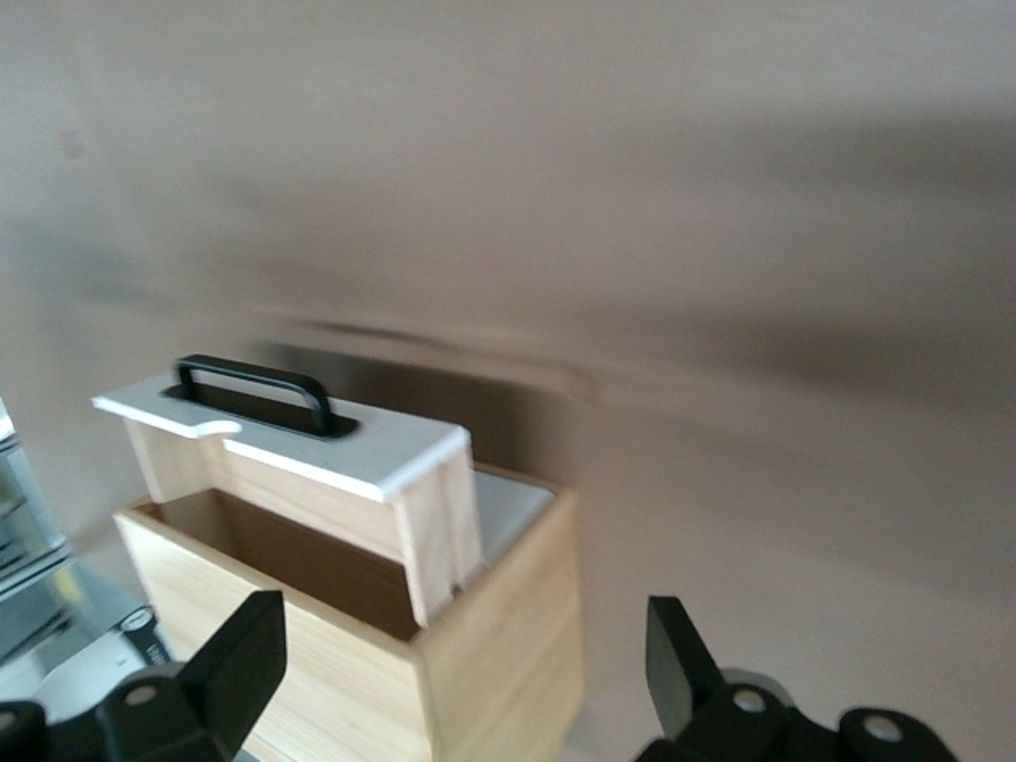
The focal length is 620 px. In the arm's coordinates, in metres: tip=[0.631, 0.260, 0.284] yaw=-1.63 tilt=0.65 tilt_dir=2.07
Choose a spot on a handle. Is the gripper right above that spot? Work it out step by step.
Handle: at (311, 392)
Going straight down, the gripper lands at: (738, 310)
Offset right in the picture ≈ -0.221 m
Offset up in the picture ≈ -0.047 m
Picture right, in the arm's axes = (cos(yaw), sin(yaw)) = (cos(-1.63), sin(-1.63)) = (-0.059, -0.998)
Picture up, in the arm's axes = (-sin(yaw), cos(yaw)) = (0.998, -0.059)
Move = offset right * picture right + offset up * picture up = -0.221 * (-0.059, -0.998) + (-0.047) * (0.998, -0.059) = (-0.034, 0.223) m
New position = tip + move = (0.631, 0.260) + (-0.034, 0.223) = (0.597, 0.483) m
Length of the move = sqrt((-0.034)^2 + 0.223^2) = 0.226 m
Lined up (within 0.02 m)? 0.226 >= 0.02, so no
